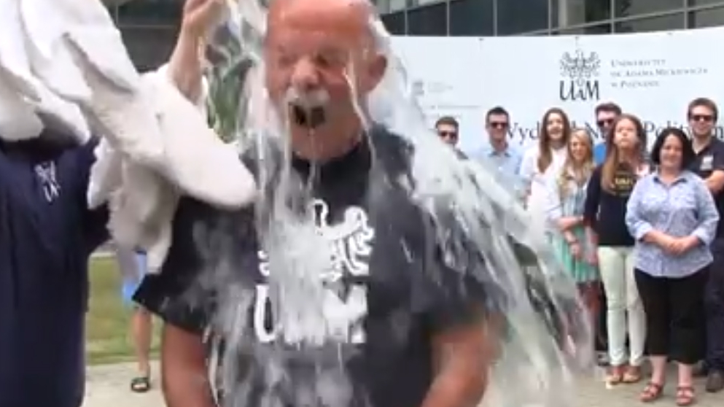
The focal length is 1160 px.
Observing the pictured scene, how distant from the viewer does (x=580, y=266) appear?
754 centimetres

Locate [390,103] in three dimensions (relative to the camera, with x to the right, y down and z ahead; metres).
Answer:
(0.06, -0.20, 2.28)

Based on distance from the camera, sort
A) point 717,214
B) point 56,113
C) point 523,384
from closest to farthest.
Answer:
point 56,113
point 523,384
point 717,214

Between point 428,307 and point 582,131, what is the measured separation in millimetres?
5944

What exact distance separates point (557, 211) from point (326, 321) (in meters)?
5.84

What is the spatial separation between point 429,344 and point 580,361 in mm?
1156

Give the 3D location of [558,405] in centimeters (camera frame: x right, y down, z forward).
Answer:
(51, 53, 300)

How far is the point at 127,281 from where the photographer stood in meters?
2.34

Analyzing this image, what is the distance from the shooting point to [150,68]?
7.22 ft

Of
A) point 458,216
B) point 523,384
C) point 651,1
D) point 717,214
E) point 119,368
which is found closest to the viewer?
point 458,216

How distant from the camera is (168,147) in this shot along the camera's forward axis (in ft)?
6.46

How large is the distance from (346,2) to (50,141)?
582 millimetres

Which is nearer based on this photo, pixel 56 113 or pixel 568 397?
pixel 56 113

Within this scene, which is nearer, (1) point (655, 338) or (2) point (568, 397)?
(2) point (568, 397)

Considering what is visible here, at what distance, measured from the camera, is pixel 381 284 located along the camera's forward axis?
2.02 meters

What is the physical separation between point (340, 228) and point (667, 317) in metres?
5.26

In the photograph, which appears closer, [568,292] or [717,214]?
[568,292]

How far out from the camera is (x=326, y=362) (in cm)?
204

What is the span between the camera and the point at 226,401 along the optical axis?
7.00ft

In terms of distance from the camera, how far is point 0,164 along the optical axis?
6.64ft

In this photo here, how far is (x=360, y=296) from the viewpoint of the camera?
2021 millimetres

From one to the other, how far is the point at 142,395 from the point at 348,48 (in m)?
5.46

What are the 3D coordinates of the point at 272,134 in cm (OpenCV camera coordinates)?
(-16, -13, 211)
